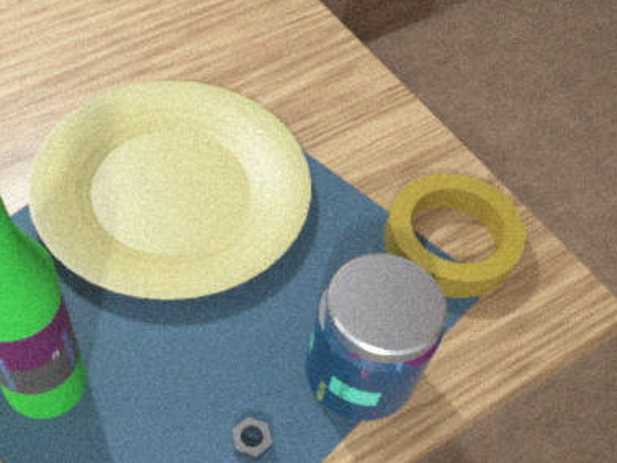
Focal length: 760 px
From where the picture was taken, the nut seen at (251, 427) is about 20.5in away.
Measured from the camera, the farther of the jar seen at (375, 336) and the bottle seen at (5, 288) is the jar.
Between the spot at (315, 388) and the spot at (495, 234), the one that lies farther from the camera is the spot at (495, 234).
The spot at (459, 365) is at a depth of 22.9in.
The photo places the spot at (567, 383) at a depth of 56.6in.
Seen from the camera, the spot at (218, 20) lies further off than the spot at (4, 295) by about 15.5in.
The camera is separated from the spot at (82, 184) by 25.1in.
